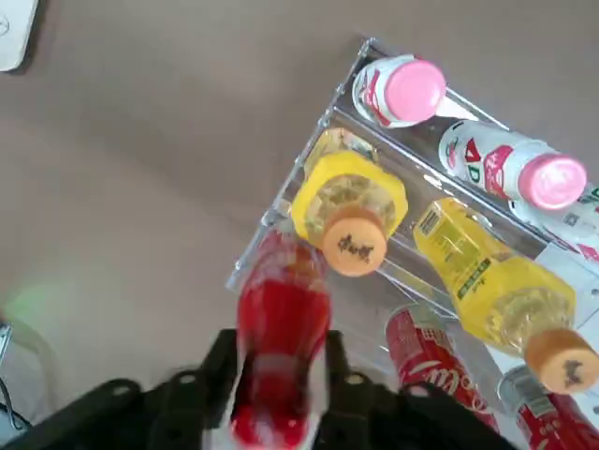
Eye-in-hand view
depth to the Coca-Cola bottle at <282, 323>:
5.7 in
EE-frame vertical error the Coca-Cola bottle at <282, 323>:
0.6 in up
